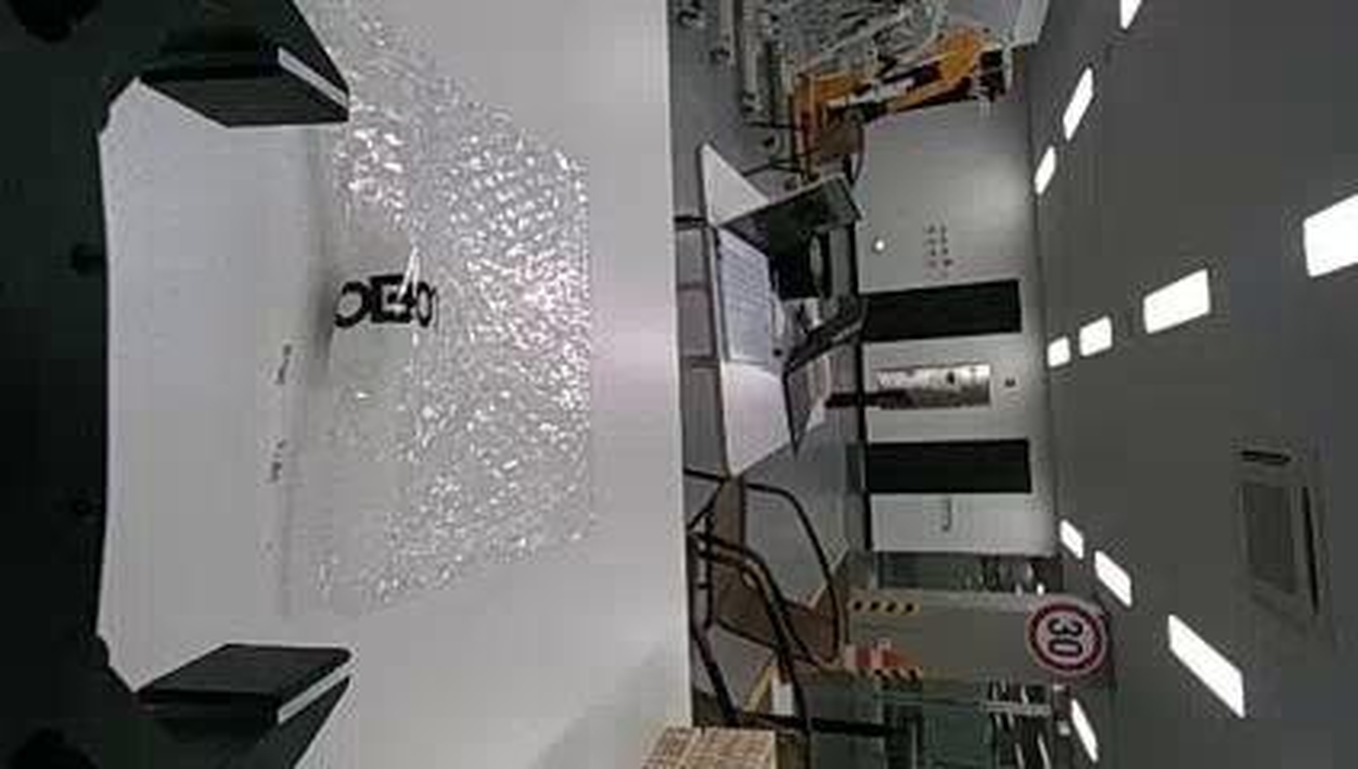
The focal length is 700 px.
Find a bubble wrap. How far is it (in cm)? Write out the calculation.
Pixel: (446, 463)
Endpoints: (437, 584), (454, 81)
Size in pixels = sqrt((454 - 437)^2 + (584 - 81)^2) = 503 px
Physical size ≈ 25.2 cm
Depth = focal length * physical size / size in pixels = 700 * 25.2 / 503 = 35.1 cm
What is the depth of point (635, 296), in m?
0.606
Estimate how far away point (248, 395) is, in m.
0.250
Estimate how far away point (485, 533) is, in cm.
35.1
